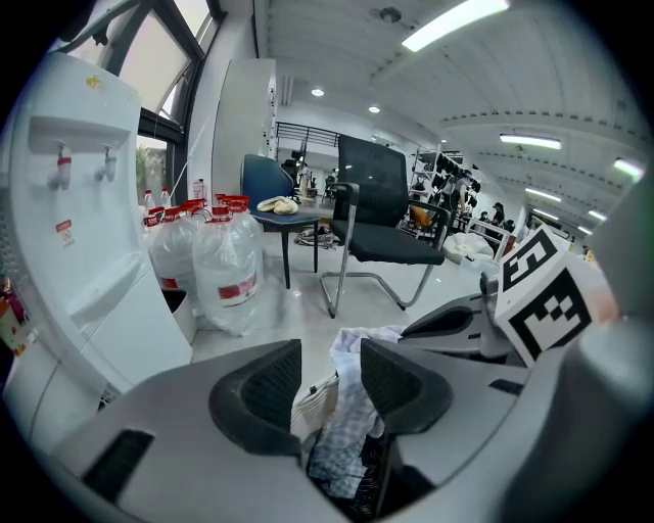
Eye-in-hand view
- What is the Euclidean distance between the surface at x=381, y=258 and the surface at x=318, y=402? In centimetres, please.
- approx 47.7 centimetres
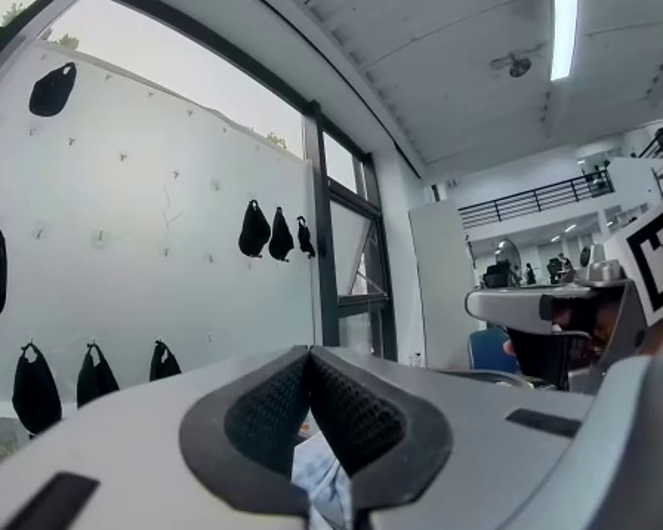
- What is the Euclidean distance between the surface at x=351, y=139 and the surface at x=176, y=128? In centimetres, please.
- approx 167.4 centimetres
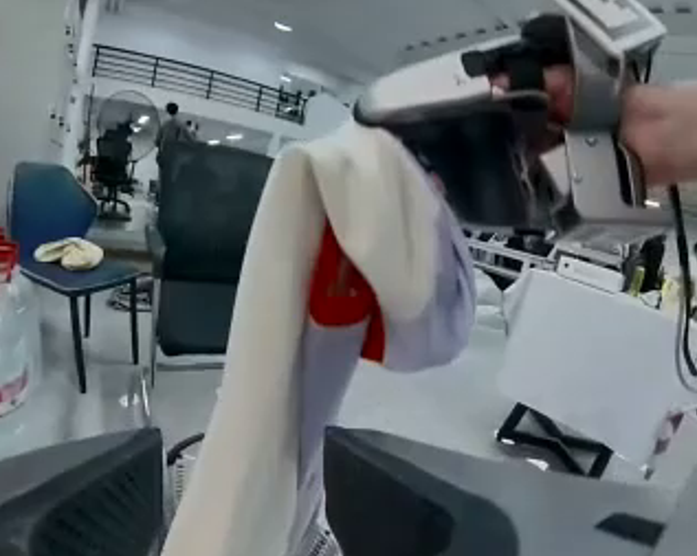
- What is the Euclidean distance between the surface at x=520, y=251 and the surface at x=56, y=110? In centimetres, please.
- approx 359.5 centimetres
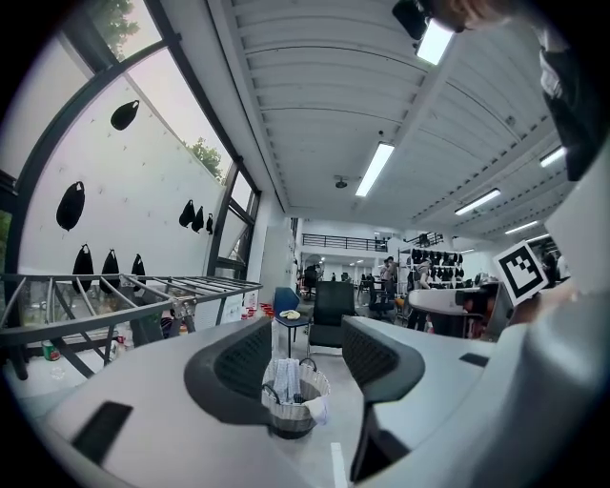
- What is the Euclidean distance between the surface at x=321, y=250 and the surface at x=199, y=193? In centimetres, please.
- approx 348.5 centimetres
